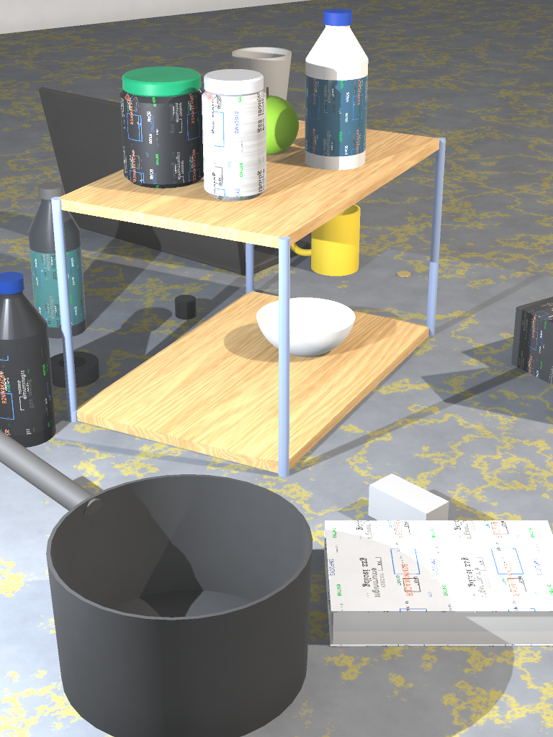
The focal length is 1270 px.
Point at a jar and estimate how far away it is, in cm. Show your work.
Position in the image: (234, 134)
Edge pixels: (234, 69), (234, 200)
Apparent span = 200 − 69 = 131 px
Physical span ≈ 12.8 cm
Depth = focal length × physical span ÷ apparent span = 1270 × 12.8 ÷ 131 = 124.1 cm
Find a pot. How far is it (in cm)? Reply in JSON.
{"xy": [175, 574], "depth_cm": 108.1}
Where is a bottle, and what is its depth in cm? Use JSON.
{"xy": [48, 268], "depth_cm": 154.7}
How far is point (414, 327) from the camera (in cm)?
159.0
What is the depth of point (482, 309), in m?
1.672
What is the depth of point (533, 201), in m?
2.096
